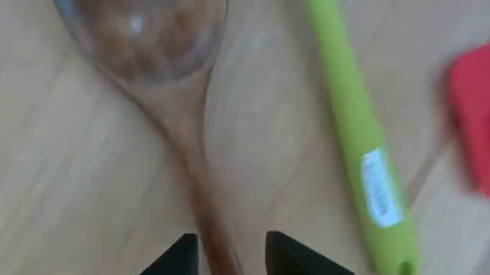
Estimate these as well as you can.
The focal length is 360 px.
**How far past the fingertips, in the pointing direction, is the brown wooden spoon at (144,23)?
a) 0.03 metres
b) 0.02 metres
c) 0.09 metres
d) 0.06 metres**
a

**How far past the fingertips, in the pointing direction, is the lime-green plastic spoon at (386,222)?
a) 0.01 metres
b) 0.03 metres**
b

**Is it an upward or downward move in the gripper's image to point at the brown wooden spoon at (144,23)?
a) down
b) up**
b

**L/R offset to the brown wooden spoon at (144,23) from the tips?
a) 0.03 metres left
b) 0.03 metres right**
a

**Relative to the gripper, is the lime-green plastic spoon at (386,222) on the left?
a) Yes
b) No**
b

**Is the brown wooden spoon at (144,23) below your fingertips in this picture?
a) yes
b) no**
b

